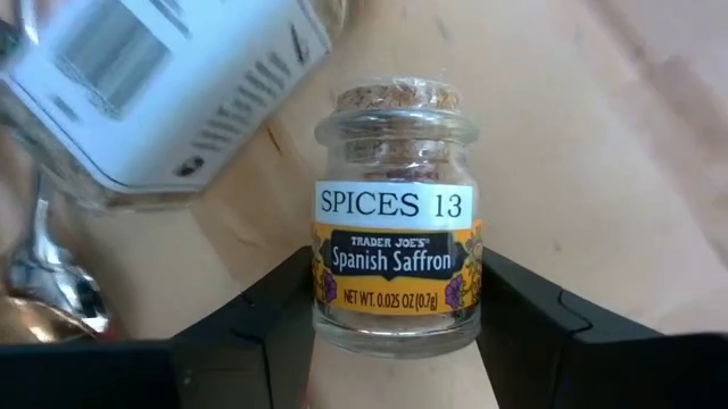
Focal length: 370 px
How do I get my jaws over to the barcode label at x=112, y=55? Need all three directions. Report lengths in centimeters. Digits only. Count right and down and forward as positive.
(-6.8, -5.8, -0.6)
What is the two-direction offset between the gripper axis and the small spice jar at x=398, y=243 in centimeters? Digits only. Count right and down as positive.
(-0.3, -2.2)
